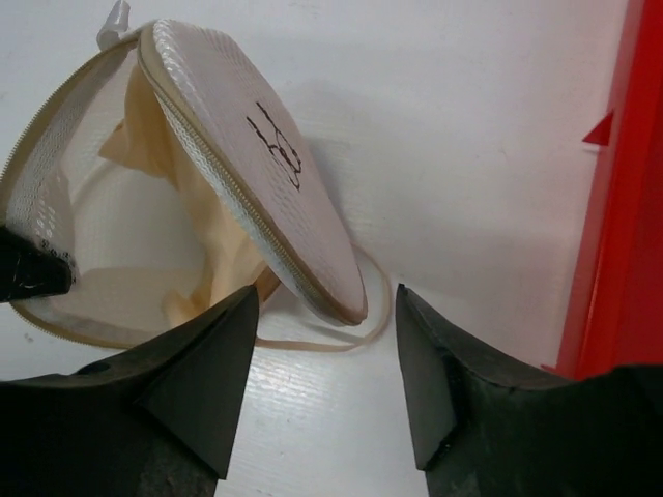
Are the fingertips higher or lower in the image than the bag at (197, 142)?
Lower.
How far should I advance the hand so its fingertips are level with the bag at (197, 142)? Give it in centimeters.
2.8cm.
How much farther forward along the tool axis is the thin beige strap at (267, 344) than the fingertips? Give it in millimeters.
46mm.
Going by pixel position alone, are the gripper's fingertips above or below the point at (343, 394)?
Above.
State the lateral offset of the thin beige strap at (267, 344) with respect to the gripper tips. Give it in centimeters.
Left: 4.5cm.
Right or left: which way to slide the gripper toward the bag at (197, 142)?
Left.
